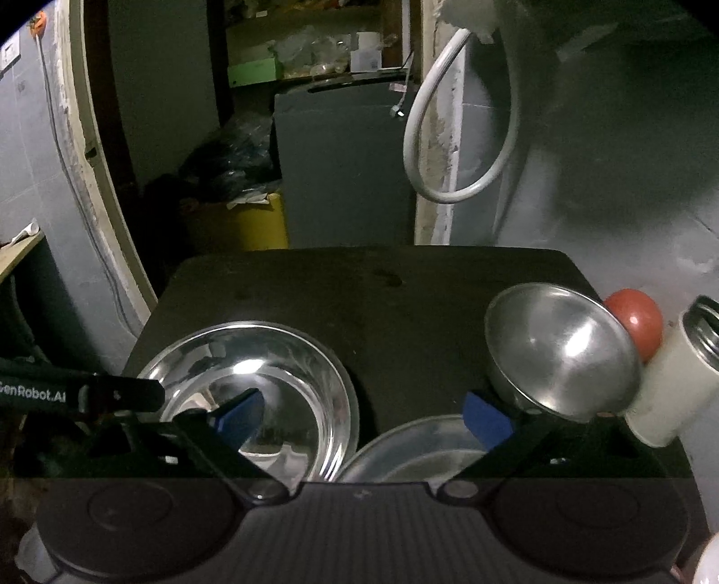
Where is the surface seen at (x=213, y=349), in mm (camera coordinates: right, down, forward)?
(-115, 30, 233)

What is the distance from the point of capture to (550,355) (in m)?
0.227

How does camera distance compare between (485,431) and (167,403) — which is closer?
(485,431)

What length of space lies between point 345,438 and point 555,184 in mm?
427

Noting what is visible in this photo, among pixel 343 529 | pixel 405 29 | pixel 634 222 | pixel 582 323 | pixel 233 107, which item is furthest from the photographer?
pixel 233 107

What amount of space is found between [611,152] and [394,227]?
814 mm

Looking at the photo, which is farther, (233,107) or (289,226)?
(233,107)

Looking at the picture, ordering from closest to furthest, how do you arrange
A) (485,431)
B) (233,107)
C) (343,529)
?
(343,529) < (485,431) < (233,107)

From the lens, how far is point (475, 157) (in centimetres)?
52.9

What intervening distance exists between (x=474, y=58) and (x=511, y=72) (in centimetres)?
11.8

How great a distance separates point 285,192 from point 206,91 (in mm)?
1065

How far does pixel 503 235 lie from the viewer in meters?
0.586

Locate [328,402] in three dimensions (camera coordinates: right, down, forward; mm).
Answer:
(-24, 58, 203)

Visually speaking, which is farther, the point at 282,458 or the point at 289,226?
the point at 289,226

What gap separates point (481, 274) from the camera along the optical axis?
1.100ft

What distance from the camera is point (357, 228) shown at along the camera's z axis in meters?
1.044

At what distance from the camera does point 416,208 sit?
67.2cm

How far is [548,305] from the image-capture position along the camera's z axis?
23.3 cm

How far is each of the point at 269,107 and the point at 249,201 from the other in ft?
1.840

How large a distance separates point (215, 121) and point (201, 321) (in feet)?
5.609

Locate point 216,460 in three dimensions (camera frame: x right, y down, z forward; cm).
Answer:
(-3.3, 3.3, 6.3)

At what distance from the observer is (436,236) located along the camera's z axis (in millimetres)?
662

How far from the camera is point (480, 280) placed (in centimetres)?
32.8
